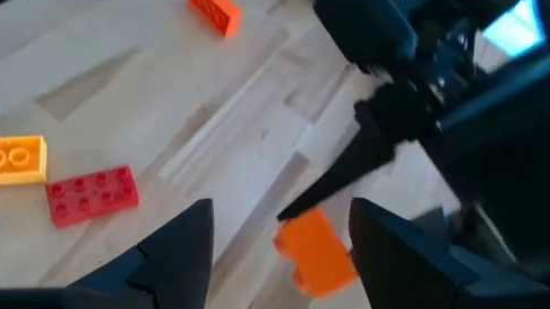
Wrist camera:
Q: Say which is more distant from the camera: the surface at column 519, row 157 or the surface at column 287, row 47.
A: the surface at column 287, row 47
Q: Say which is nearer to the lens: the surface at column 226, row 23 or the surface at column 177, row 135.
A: the surface at column 177, row 135
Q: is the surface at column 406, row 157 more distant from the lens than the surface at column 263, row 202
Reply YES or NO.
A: YES
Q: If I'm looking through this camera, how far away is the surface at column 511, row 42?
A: ~60.6 cm
